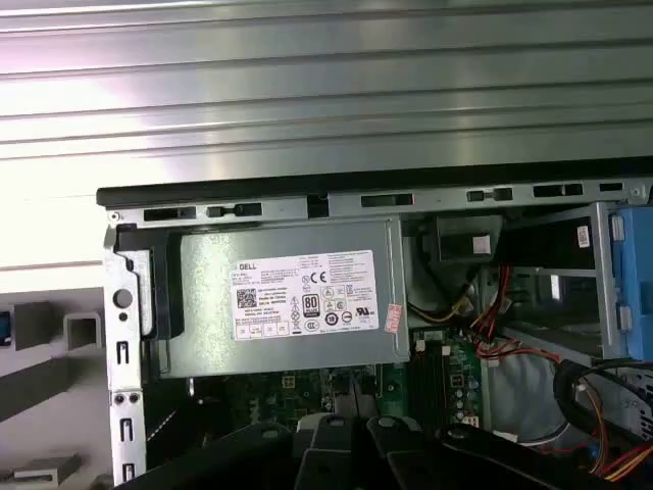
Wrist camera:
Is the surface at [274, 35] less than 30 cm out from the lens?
no
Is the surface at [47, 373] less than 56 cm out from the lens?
yes
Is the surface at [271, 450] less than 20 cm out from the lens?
yes
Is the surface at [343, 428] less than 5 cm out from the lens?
no
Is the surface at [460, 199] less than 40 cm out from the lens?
yes
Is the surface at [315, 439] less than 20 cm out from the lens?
yes
